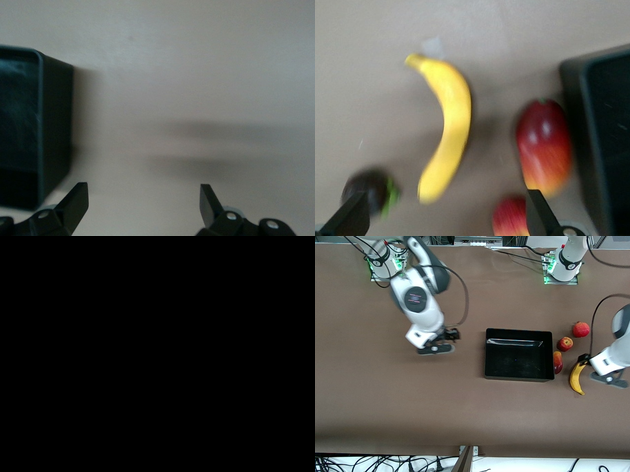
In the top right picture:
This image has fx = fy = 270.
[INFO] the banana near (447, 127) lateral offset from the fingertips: 1.3 cm left
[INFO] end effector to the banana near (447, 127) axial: 15.8 cm
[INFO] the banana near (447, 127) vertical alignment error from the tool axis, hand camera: 1.0 cm up
